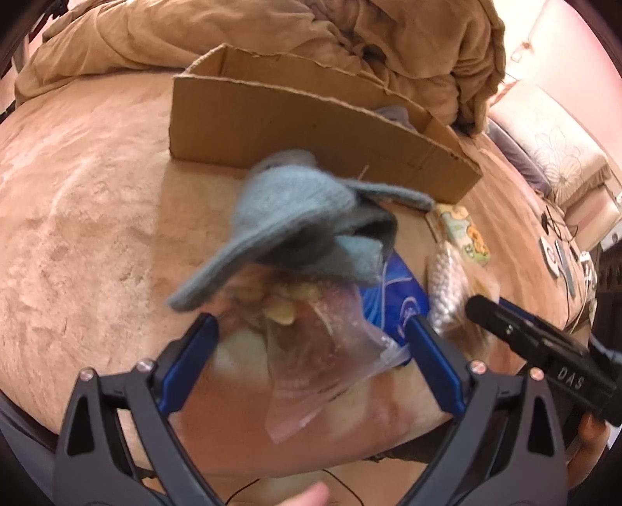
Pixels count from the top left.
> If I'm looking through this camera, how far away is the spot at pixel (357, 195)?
It's 0.116 metres away.
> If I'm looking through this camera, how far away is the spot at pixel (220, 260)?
It's 0.077 metres away.
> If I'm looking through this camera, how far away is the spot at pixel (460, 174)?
It's 0.162 metres away.
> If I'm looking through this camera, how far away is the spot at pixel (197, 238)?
It's 0.125 metres away.
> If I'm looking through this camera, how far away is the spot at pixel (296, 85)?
It's 0.202 metres away.
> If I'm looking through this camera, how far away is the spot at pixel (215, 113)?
It's 0.117 metres away.
